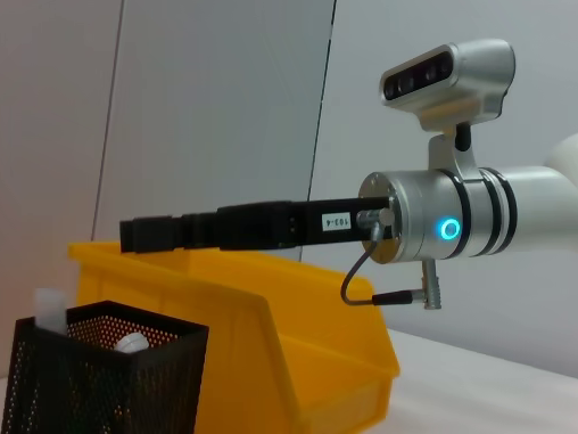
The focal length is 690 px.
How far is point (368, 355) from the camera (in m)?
0.526
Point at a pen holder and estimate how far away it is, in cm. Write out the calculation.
Position in the image: (97, 378)
Endpoints: (9, 367), (203, 367)
Apparent size = 203 - 9 = 194 px
True size ≈ 9.7 cm
Depth = focal length * true size / apparent size = 690 * 9.7 / 194 = 34.5 cm
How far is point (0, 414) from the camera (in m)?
0.498
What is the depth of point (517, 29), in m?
0.886
